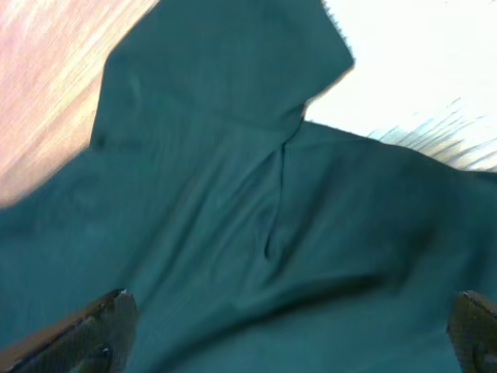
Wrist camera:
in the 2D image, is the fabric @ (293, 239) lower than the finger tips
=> Nope.
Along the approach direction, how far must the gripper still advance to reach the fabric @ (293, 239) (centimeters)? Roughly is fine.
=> Still 15 centimeters.
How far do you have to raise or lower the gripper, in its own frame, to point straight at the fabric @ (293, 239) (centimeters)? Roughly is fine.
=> It's 8 centimeters down in the gripper's frame.
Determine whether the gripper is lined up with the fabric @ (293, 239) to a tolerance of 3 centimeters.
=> Nope.
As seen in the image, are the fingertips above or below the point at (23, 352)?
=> In the image, the fingertips are above the point at (23, 352).
